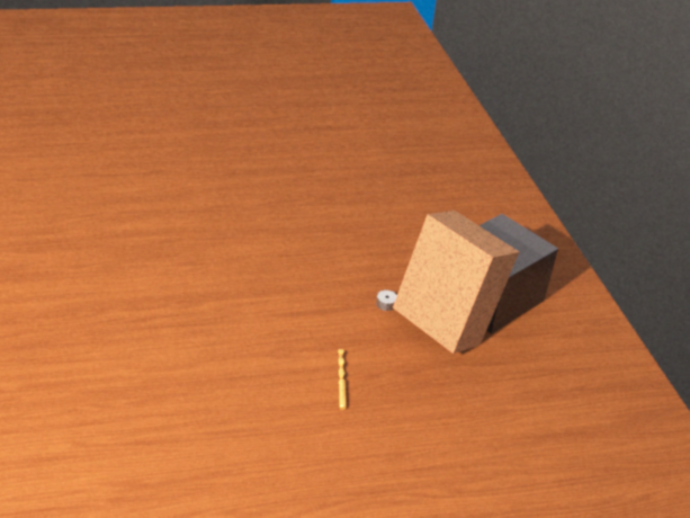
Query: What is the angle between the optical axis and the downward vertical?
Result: Roughly 52°
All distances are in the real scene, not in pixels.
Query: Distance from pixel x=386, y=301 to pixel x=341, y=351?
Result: Roughly 9.1 centimetres
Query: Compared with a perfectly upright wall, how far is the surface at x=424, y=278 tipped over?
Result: Roughly 17°
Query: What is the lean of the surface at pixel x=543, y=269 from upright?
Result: Roughly 0°
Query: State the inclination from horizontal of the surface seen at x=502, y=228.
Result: Roughly 0°
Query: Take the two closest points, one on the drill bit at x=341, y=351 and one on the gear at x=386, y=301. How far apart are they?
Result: Roughly 8.2 centimetres
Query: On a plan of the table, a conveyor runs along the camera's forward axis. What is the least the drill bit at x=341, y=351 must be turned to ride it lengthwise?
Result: Roughly 5°
